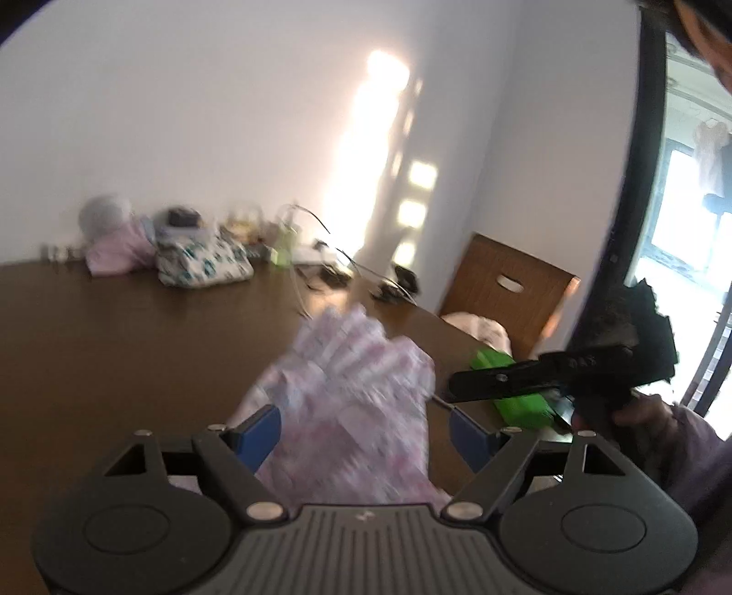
the dark wooden table at [115, 357]/the green bottle at [282, 252] closer to camera: dark wooden table
range to the pink cloth at [119, 252] (cm): 48.6
the wooden chair at [508, 293] depth value (cm): 97.1
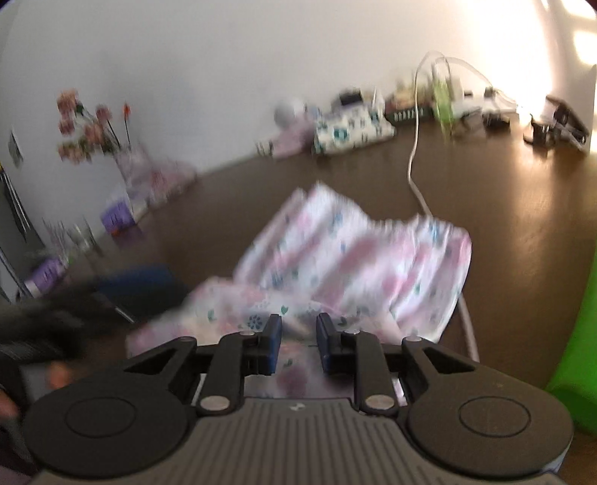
point [62, 191]/the garment at [358, 257] closer to camera: garment at [358, 257]
range to point [401, 231] (cm): 15.5
point [98, 157] depth value (cm): 103.3
